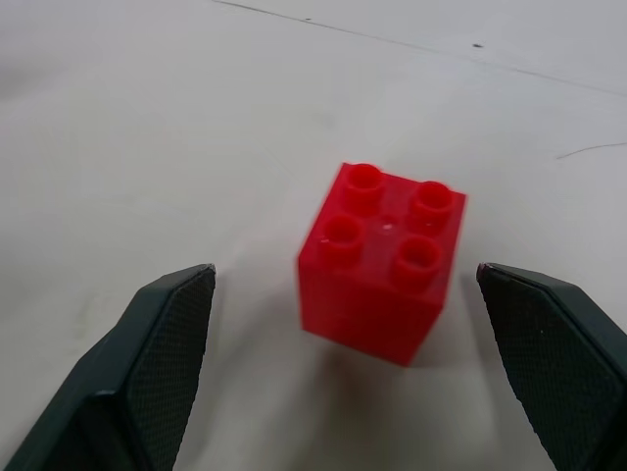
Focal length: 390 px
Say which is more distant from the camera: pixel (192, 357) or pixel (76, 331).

pixel (76, 331)

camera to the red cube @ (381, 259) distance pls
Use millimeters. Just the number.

81

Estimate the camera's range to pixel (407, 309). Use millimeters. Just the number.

80

